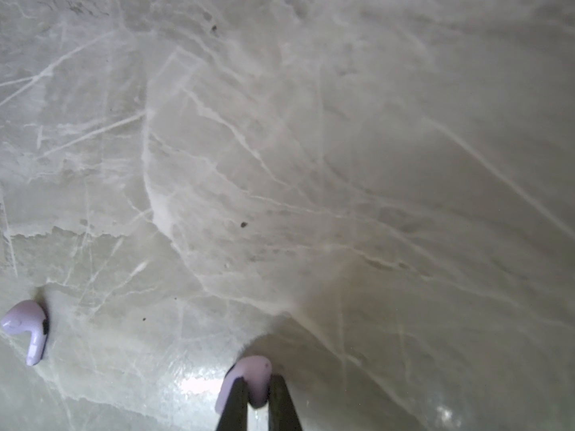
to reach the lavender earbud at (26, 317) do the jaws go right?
nope
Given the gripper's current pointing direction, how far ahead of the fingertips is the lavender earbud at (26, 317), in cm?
roughly 4.0 cm
